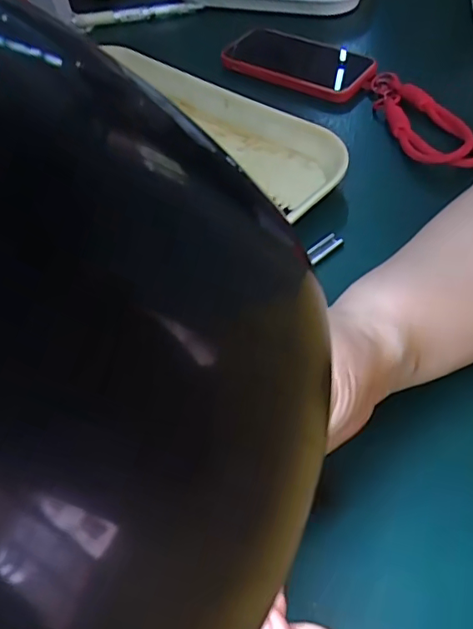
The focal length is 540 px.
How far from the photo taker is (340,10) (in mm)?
554

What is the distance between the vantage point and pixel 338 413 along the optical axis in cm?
17.1

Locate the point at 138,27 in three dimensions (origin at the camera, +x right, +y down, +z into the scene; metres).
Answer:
(-0.104, -0.308, 0.580)

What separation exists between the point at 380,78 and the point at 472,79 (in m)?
0.61

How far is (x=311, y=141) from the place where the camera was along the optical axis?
0.39 m

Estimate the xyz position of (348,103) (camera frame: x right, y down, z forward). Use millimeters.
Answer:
(97, -182, 455)

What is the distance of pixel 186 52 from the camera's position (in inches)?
22.83

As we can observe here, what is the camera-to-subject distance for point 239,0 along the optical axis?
0.58m

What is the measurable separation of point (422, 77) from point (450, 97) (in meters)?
0.08

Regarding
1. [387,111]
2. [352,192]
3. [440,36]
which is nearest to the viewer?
[352,192]

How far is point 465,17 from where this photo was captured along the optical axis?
768 millimetres

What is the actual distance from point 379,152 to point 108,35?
34.5 cm

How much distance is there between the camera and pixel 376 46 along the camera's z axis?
847 mm

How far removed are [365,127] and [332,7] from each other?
21.0 cm

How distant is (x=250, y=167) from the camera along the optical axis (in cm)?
41.6

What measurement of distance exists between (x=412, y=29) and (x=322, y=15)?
33.6 cm

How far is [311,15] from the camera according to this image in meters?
0.56

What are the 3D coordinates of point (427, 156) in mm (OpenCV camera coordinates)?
(138, -114, 376)

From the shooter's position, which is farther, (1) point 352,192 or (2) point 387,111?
(2) point 387,111

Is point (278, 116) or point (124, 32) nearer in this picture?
point (278, 116)

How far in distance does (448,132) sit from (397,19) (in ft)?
1.59

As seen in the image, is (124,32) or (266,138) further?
(124,32)

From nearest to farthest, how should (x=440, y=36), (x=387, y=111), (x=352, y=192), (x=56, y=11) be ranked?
(x=352, y=192) → (x=387, y=111) → (x=56, y=11) → (x=440, y=36)
